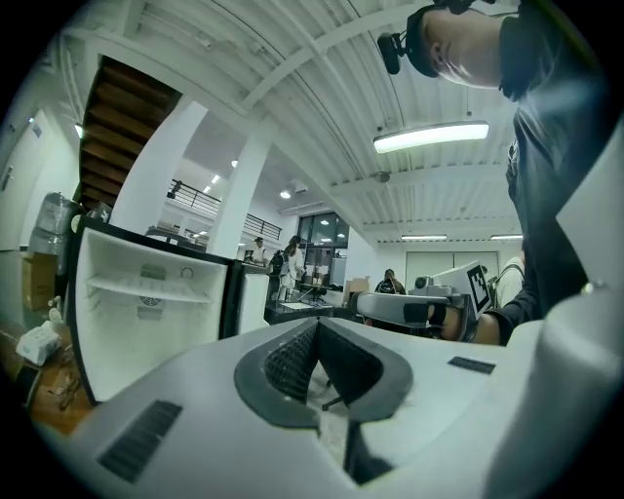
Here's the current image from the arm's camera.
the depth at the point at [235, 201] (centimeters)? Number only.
119.9
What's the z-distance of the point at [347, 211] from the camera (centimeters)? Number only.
320.6
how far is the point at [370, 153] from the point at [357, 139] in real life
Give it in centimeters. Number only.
28.8
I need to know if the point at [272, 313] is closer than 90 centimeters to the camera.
No.
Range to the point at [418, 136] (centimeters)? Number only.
104.3
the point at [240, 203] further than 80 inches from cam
No.
